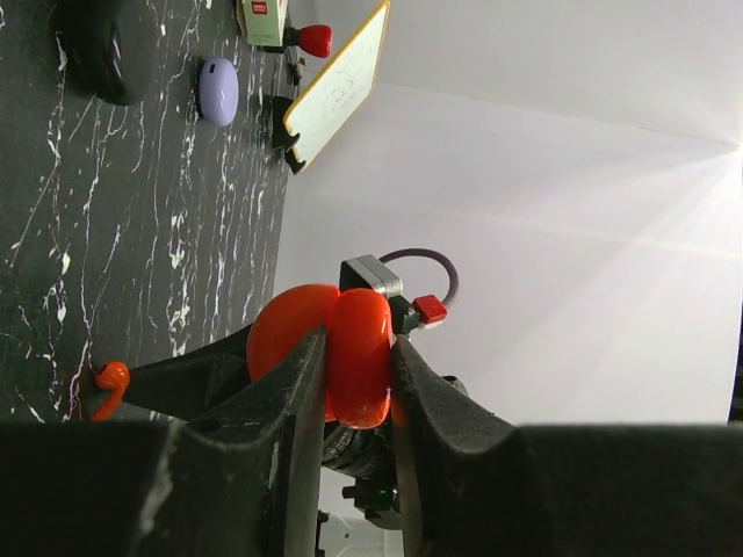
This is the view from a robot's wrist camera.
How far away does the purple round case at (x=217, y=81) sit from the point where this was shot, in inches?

12.8 inches

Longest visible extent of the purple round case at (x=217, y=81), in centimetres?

4.8 centimetres

